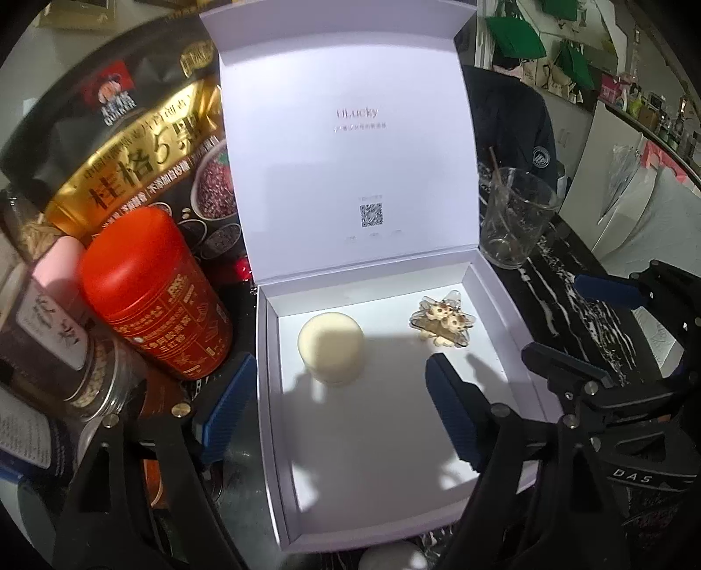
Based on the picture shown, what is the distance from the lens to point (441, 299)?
0.921ft

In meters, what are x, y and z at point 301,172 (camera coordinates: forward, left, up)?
(0.207, 0.033, 0.089)

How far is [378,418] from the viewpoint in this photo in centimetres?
20.8

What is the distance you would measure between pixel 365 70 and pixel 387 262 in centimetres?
17.8

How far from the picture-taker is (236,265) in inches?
12.06

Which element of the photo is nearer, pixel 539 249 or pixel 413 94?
pixel 413 94

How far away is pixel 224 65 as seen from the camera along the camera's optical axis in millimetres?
160

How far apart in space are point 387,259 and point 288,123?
0.149 meters

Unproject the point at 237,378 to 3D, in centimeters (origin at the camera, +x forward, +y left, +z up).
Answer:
(9.1, 4.0, -3.7)

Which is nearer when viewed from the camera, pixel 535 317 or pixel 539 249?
pixel 535 317

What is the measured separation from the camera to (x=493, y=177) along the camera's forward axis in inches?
10.10

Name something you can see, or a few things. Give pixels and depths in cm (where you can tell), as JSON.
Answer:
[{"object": "cream cylindrical jar", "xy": [331, 348], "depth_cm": 20.4}, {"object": "red tin", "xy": [153, 293], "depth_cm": 15.1}, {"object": "stirrer", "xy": [494, 162]}, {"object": "white gift box", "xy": [271, 394], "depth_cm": 19.8}]

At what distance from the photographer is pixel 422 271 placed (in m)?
0.263

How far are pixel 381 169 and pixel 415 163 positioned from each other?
0.102 feet

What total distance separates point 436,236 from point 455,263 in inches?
1.69

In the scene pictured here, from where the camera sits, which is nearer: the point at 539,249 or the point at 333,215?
the point at 333,215

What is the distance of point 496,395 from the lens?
20.7 centimetres

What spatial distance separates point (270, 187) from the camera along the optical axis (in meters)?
0.207
